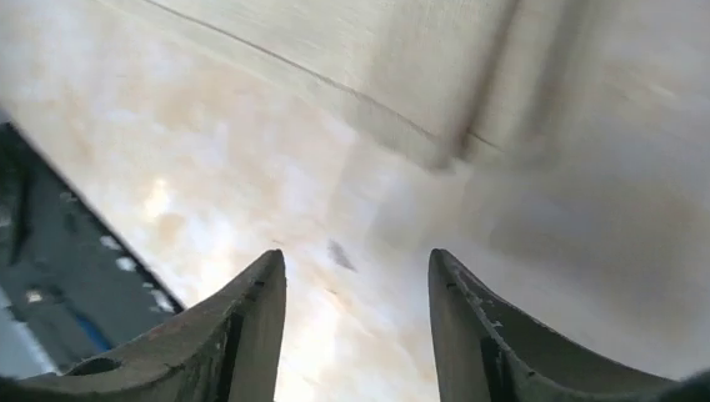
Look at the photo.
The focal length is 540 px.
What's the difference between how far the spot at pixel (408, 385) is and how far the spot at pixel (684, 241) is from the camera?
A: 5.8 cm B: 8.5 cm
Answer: A
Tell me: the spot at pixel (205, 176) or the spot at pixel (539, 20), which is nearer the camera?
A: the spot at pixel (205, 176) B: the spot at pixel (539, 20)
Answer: B
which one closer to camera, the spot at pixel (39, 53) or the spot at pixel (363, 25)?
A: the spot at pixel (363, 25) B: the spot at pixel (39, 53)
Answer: A
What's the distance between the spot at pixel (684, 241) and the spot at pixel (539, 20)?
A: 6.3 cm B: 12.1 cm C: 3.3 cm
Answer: A
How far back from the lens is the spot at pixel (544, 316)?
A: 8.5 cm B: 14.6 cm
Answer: B
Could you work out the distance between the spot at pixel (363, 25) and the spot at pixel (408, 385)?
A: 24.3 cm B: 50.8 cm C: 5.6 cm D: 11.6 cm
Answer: D
